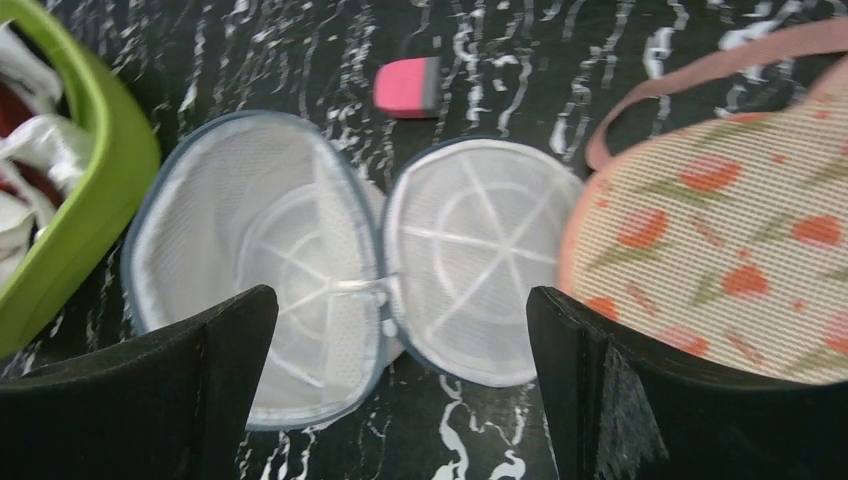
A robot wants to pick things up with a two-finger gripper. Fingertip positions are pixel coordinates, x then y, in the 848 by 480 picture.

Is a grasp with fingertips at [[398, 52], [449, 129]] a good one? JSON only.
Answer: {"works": true}

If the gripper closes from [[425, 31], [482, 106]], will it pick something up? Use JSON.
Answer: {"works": false, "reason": "slips"}

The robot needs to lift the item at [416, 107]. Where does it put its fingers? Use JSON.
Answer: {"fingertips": [[372, 97], [456, 90]]}

